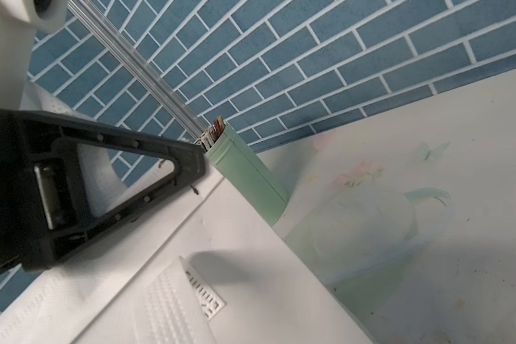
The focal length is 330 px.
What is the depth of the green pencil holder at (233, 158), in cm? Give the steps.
Physical size ~ 15.8 cm
Edge pixels: (217, 140), (281, 214)
Size in the image = sqrt((281 - 217)**2 + (214 - 140)**2) = 98 px
Depth = focal length * physical size / size in the image = 330 * 15.8 / 98 = 53.2 cm
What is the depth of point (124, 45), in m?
0.78
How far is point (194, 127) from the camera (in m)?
0.89
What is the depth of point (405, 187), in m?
0.41
